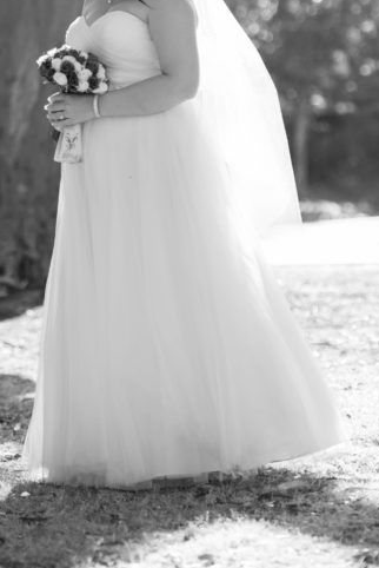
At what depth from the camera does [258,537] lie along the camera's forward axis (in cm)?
429

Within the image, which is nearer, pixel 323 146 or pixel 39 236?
pixel 39 236

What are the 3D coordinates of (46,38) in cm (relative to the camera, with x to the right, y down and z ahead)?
(-115, -196, 1049)

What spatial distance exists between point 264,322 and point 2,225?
5.77m

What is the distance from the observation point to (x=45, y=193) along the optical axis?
10.7m

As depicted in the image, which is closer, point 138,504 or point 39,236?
point 138,504

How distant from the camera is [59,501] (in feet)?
16.0

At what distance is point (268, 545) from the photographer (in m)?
4.20

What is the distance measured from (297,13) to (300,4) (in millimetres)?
273

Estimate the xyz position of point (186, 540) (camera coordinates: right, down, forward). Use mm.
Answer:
(-9, 820, 4312)

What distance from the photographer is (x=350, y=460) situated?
533 cm

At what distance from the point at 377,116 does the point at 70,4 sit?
22789mm

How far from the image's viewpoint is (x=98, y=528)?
449cm

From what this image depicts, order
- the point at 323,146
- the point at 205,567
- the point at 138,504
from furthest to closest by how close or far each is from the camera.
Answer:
the point at 323,146, the point at 138,504, the point at 205,567

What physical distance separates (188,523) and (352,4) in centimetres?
2468

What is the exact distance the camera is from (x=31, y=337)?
8.96 m

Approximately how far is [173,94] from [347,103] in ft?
93.3

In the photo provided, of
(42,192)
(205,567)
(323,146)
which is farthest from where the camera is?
(323,146)

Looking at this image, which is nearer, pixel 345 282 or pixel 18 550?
pixel 18 550

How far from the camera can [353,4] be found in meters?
28.0

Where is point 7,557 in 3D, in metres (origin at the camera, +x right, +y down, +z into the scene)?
(-0.57, 0.85, 4.19)

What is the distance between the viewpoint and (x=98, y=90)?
4994mm

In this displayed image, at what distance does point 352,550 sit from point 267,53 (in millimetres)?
24366
